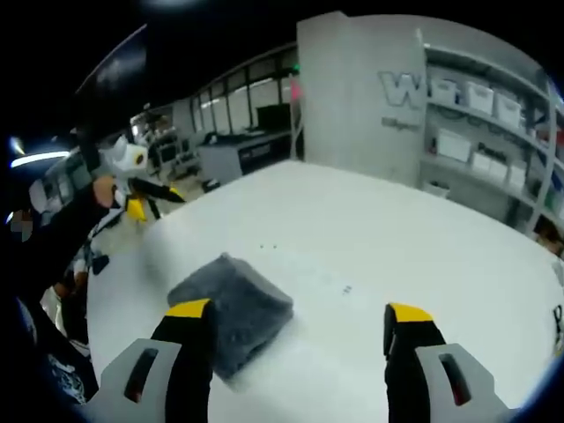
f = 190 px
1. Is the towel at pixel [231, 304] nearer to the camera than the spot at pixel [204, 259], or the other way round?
the towel at pixel [231, 304]
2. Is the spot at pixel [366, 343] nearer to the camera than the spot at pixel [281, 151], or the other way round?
the spot at pixel [366, 343]
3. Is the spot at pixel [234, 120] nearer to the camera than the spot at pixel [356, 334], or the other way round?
the spot at pixel [356, 334]
